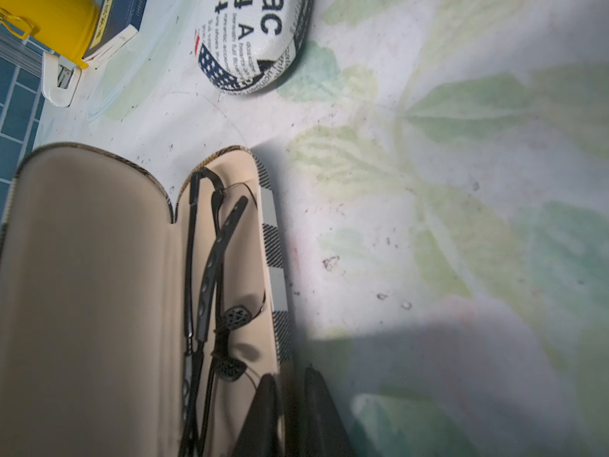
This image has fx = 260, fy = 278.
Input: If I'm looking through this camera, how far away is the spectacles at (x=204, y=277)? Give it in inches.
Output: about 4.3 inches
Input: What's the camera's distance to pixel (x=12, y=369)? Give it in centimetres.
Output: about 7.6 centimetres
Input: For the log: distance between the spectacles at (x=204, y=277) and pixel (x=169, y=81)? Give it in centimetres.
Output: about 19.3 centimetres
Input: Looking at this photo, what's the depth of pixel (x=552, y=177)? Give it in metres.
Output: about 0.079 metres
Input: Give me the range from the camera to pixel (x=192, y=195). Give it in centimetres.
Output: about 13.1 centimetres
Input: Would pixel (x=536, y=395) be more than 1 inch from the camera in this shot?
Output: yes
